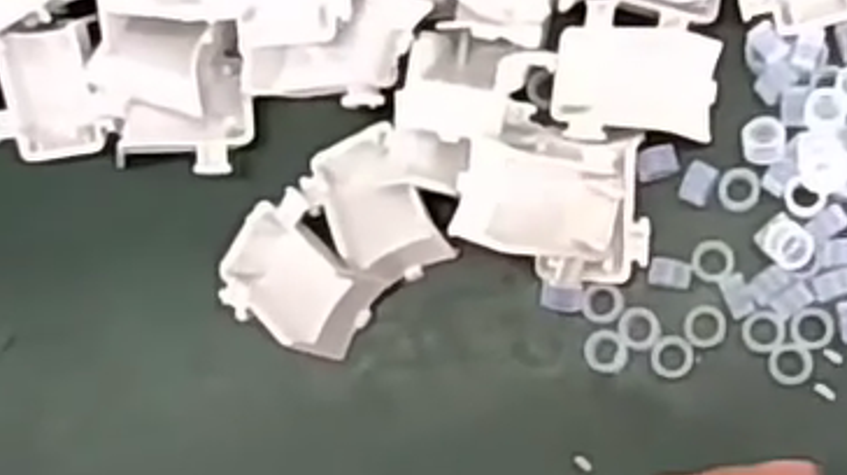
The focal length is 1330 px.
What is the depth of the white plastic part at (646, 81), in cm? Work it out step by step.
Edge pixels: (552, 74), (716, 74)
Actual span ≈ 3.4 cm
Apparent span = 716 - 552 = 164 px
Distance from the camera = focal length × actual span / apparent span = 1330 × 3.4 / 164 = 27.6 cm
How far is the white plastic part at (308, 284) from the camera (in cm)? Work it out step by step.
Edge pixels: (237, 232), (367, 322)
Actual span ≈ 3.4 cm
Apparent span = √((367 - 237)² + (322 - 232)²) = 158 px
Distance from the camera = focal length × actual span / apparent span = 1330 × 3.4 / 158 = 28.6 cm
